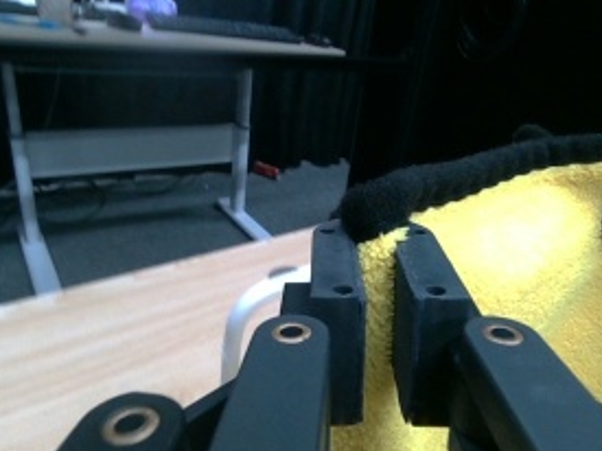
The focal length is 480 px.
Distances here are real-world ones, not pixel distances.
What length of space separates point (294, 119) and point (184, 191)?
2.250 ft

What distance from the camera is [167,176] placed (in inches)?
88.83

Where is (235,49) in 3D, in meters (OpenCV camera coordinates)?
(-0.161, -0.435, 1.186)

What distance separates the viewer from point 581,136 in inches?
6.10

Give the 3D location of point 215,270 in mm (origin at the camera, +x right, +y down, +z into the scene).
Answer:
(-94, 50, 532)

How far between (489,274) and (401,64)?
4.754 feet

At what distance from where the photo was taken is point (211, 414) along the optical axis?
0.222 ft

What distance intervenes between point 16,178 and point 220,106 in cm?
84.3

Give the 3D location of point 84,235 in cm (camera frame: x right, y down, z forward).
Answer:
(-77.1, 3.6, 172.6)

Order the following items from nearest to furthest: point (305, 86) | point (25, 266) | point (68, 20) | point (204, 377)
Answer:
point (204, 377) < point (68, 20) < point (25, 266) < point (305, 86)

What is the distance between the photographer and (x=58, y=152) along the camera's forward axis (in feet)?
5.125

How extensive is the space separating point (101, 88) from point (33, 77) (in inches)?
8.46

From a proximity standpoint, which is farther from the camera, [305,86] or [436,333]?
[305,86]

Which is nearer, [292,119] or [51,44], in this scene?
[51,44]

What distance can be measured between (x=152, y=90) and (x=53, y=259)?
731 millimetres

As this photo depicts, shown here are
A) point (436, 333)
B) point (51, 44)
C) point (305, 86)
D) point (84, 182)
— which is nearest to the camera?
point (436, 333)

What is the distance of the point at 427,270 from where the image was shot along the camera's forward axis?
0.084 meters

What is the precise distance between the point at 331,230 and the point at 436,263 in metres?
0.026

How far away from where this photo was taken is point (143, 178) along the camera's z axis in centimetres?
219.2

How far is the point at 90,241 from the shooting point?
169.4 centimetres

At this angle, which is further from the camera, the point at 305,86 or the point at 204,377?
the point at 305,86

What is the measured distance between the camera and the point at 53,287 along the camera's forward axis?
1.391 metres

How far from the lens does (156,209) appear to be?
1973mm
